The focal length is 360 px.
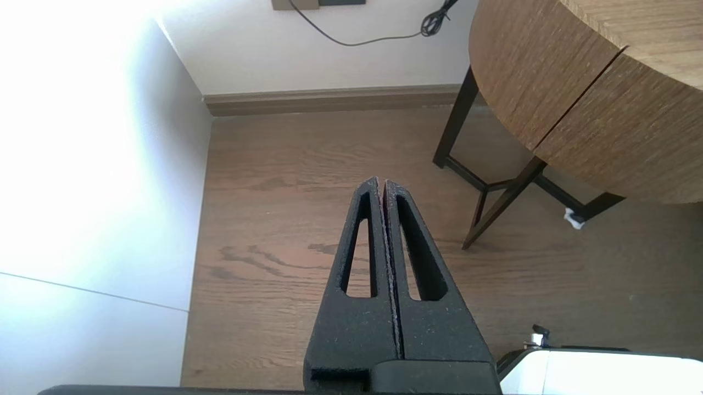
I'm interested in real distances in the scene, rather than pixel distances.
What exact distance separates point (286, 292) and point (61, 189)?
493mm

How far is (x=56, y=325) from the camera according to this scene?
0.451 m

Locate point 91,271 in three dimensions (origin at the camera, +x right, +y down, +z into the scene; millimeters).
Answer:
(-380, 99, 514)

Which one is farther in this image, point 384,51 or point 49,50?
point 384,51

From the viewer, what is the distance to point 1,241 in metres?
0.382

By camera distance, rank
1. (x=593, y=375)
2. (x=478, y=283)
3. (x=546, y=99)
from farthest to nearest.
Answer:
(x=478, y=283), (x=593, y=375), (x=546, y=99)

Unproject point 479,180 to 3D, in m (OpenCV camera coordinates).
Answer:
(0.314, -0.056, 0.878)

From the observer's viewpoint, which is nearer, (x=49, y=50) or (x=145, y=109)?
(x=49, y=50)

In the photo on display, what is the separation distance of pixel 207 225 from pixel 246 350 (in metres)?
0.324

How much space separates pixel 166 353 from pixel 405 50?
2.767ft

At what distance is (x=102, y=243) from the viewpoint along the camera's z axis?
53.8cm

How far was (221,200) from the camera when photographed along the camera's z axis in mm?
928

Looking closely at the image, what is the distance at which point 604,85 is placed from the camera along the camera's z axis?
0.308m

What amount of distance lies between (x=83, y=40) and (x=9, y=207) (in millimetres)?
265

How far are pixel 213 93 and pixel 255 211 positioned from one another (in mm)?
340

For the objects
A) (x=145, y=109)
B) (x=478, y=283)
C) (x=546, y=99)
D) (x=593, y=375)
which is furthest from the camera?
(x=478, y=283)

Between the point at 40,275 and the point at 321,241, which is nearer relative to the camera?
the point at 40,275

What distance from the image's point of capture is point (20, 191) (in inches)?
15.89

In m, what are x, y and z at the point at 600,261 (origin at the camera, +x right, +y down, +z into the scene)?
(0.588, 0.140, 0.840)

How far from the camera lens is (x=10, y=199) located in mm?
393

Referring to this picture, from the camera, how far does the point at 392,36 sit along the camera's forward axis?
0.792 m

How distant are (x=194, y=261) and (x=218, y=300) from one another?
11.4 centimetres

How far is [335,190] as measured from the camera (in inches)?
36.56
